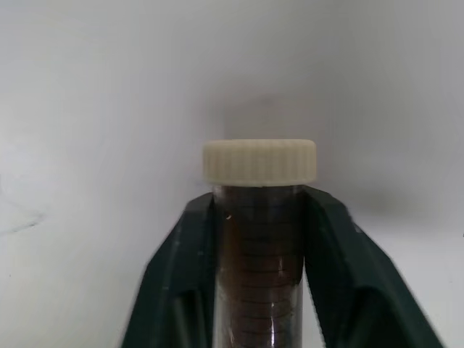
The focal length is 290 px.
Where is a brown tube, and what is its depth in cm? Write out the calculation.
Position in the image: (259, 268)
Edges: (218, 267), (302, 266)
Span in the image = √((302 − 218)² + (267 − 266)²) = 84 px
True span ≈ 2.5 cm
Distance from the camera = focal length × true span / span in the image = 290 × 2.5 / 84 = 8.6 cm
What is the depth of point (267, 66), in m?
0.10
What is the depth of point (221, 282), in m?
0.09
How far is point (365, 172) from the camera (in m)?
0.10
